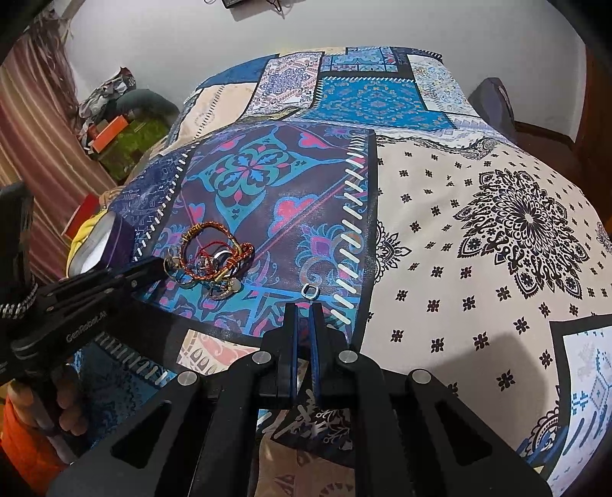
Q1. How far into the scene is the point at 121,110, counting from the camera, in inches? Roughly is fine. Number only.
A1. 40

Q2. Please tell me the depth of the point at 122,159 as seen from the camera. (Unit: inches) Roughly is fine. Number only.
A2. 48

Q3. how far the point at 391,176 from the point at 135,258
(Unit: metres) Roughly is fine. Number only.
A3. 0.25

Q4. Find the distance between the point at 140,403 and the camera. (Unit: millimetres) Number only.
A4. 113

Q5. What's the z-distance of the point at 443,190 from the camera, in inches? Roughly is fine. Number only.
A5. 6

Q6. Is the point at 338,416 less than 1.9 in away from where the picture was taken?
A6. No.

